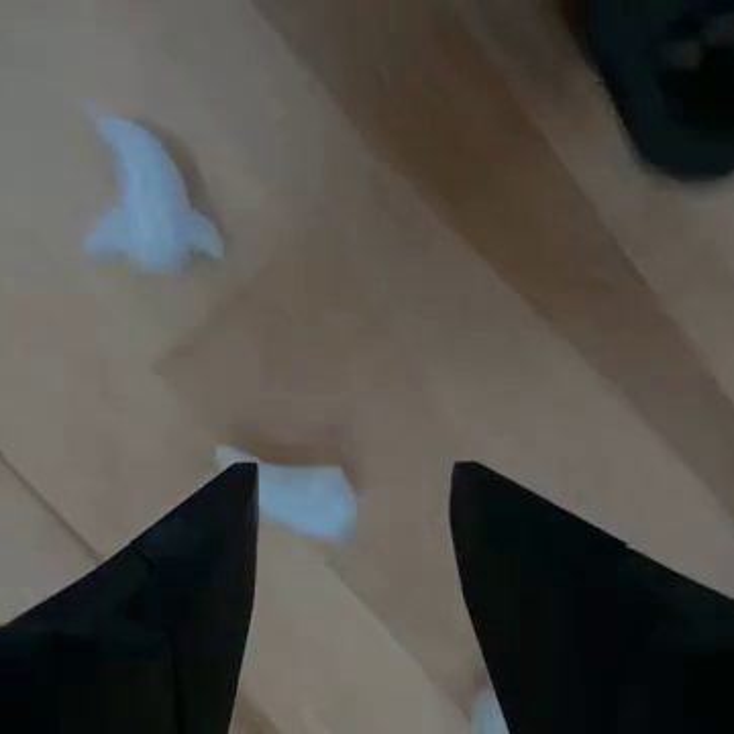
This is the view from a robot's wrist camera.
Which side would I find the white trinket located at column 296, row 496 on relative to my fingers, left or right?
left
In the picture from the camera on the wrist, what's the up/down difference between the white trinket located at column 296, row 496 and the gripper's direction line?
24 mm down
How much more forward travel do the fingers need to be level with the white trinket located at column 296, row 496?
approx. 34 mm
